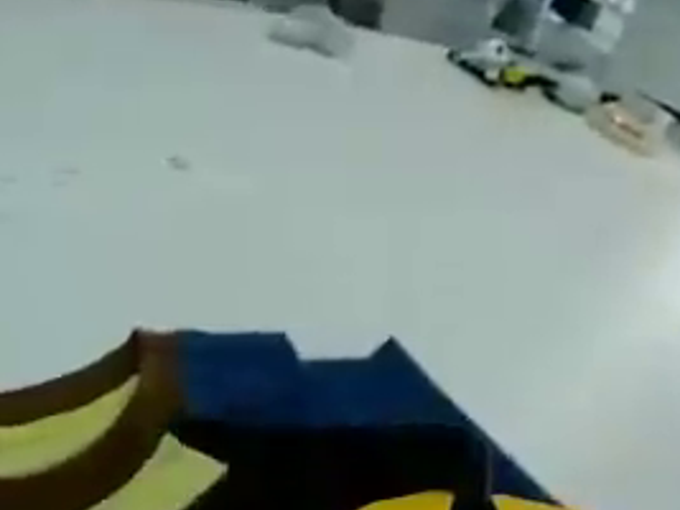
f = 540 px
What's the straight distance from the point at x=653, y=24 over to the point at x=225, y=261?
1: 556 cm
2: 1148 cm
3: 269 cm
1
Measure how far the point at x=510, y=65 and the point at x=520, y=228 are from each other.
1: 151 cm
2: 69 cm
2
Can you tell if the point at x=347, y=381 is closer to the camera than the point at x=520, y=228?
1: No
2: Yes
2
